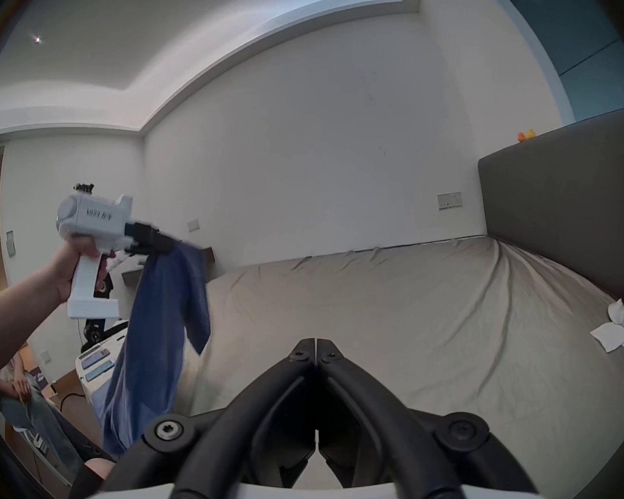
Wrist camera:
depth reading for the point at 230,238 ... 6 ft
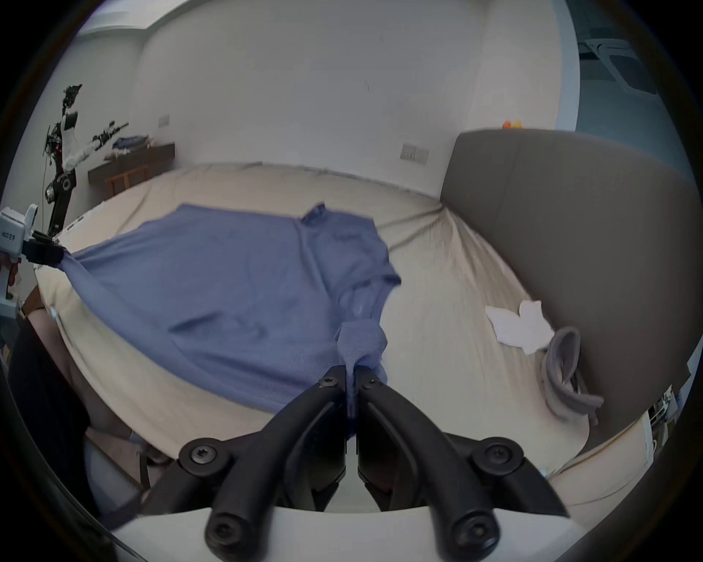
depth reading for the point at 468,233 ... 2 ft
